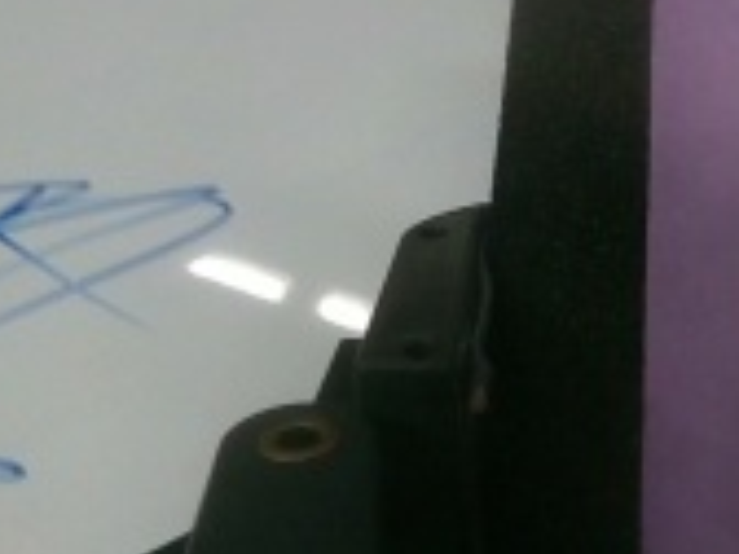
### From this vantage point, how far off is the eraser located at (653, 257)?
8.9 centimetres.

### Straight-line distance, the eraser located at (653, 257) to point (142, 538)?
13.5 centimetres.

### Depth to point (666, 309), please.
8.7 centimetres.

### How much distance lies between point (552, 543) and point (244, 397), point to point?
12.9 centimetres.

